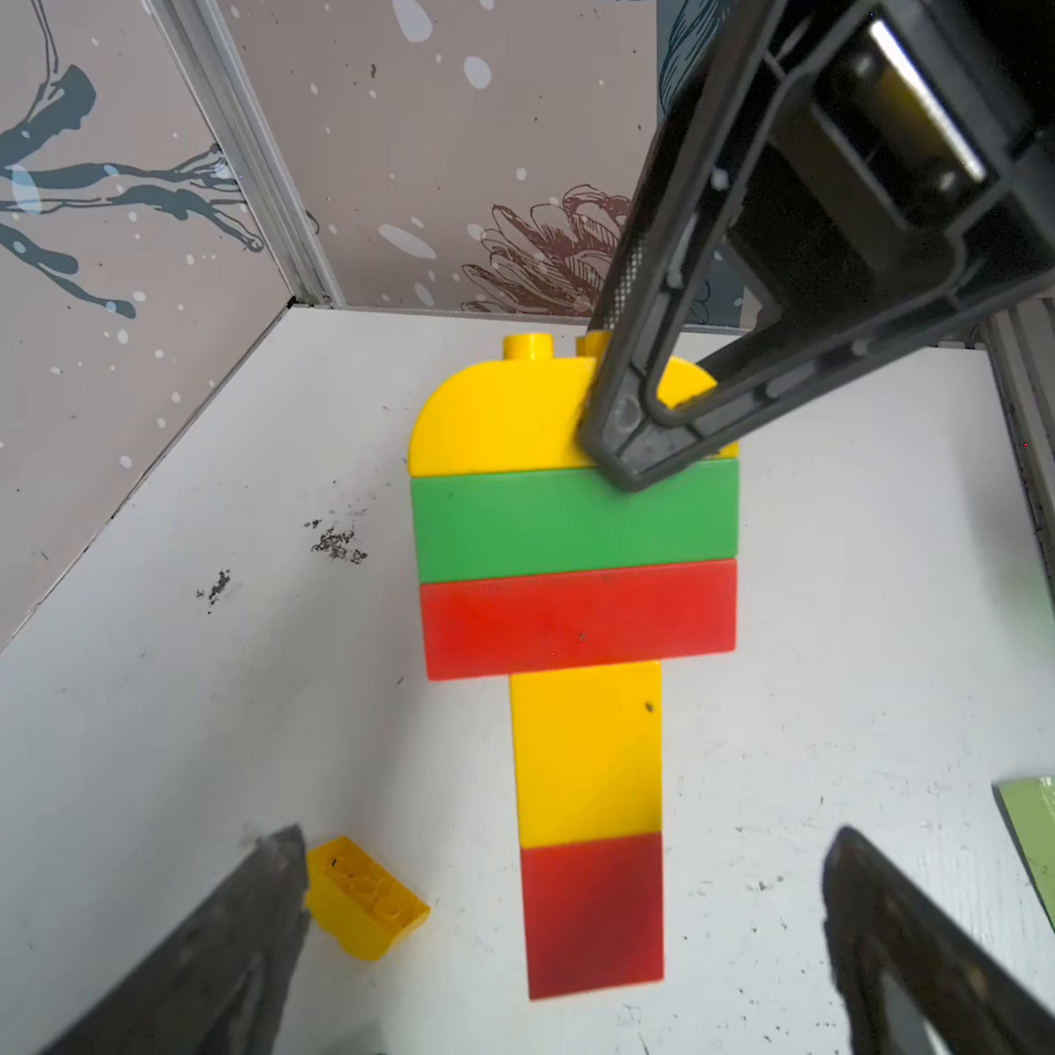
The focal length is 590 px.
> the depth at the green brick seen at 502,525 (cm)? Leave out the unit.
11.0
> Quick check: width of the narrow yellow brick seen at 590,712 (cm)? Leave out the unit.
3.0
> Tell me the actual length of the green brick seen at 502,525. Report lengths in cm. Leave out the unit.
6.2
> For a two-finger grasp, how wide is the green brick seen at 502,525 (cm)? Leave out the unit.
1.8
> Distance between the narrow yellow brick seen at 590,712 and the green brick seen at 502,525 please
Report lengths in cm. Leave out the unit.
4.2
